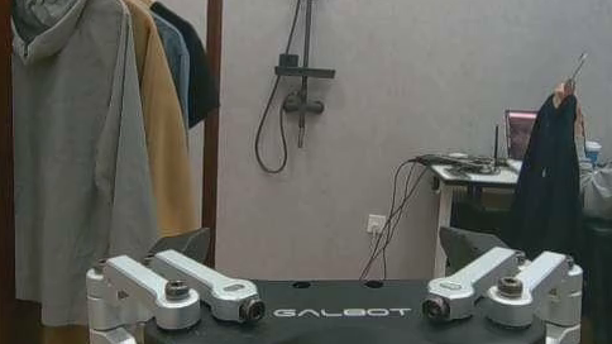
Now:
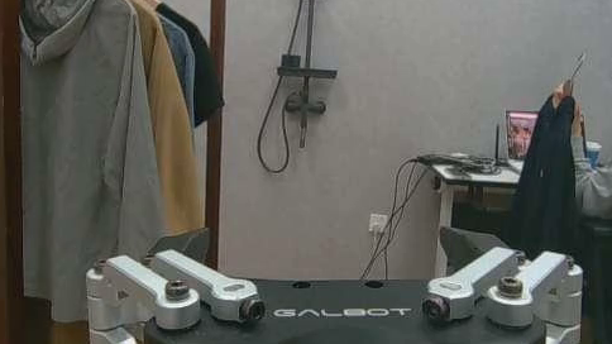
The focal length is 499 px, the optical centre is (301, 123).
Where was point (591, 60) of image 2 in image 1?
[590, 59]
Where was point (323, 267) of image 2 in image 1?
[321, 268]
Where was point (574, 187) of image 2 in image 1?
[575, 188]
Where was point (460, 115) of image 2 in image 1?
[459, 115]
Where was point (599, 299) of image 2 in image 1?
[600, 300]
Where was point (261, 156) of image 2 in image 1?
[258, 156]
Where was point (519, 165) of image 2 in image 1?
[518, 165]
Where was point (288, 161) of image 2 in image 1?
[286, 161]
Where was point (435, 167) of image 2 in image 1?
[434, 167]
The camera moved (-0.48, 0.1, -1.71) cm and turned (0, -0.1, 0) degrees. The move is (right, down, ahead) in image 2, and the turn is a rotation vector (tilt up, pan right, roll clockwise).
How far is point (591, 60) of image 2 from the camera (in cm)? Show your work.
Same point in image 1: (590, 59)
Lens distortion: small
With the camera's turn undone = (590, 59) rotated by (0, 0.1, 0) degrees = (591, 59)
Shift in y = 59 − 60 = -1 px, too small to triangulate
Depth ≈ 229.0 cm
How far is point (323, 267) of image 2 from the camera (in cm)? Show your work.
Same point in image 1: (321, 268)
Lens distortion: small
With the camera's turn undone = (321, 268) rotated by (0, 0.1, 0) degrees = (322, 268)
Shift in x = 322 − 323 = -1 px, too small to triangulate
Depth ≈ 247.9 cm
